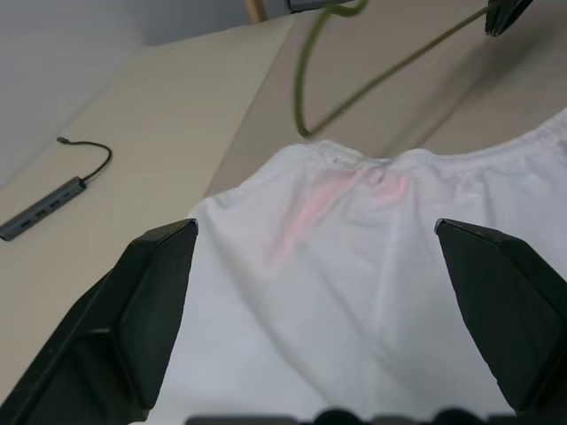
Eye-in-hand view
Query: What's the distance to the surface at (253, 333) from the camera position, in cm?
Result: 22 cm from the camera.
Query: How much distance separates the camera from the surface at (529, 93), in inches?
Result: It's about 13 in away.
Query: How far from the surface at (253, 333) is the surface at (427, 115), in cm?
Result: I get 27 cm.
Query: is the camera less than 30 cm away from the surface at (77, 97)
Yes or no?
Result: No.
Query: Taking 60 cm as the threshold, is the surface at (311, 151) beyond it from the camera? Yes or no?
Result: No.
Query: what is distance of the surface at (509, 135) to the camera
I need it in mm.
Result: Roughly 297 mm.
